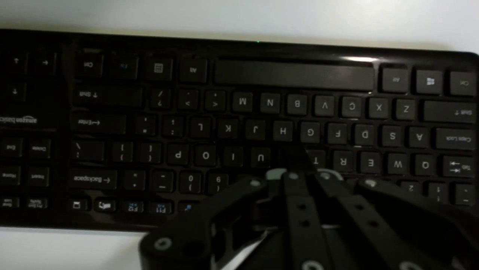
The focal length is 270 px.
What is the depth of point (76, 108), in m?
0.189
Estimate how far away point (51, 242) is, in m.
0.200
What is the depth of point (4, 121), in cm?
18.8
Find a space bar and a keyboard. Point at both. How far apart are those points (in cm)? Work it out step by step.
Space bar: pixel (235, 72), depth ≈ 18.8 cm
Keyboard: pixel (143, 117), depth ≈ 18.8 cm
Gap across the image ≈ 7.0 cm
Depth gap = 18.8 − 18.8 = 0.0 cm
Distance = √(gap across the image² + depth gap²) = √(7.0² + 0.0²) = 7.0 cm
